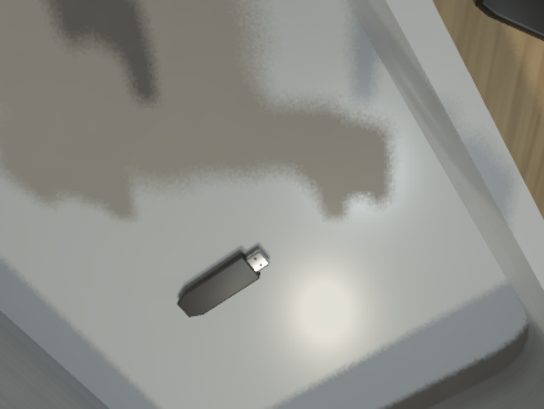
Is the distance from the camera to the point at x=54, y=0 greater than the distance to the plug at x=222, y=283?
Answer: no
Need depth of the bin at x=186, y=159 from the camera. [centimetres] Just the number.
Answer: 19.5
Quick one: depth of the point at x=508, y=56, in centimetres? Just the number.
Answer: 17.6
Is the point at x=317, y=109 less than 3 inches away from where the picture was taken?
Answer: no
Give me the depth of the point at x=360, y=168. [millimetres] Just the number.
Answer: 192
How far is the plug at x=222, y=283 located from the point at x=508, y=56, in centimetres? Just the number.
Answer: 14.1
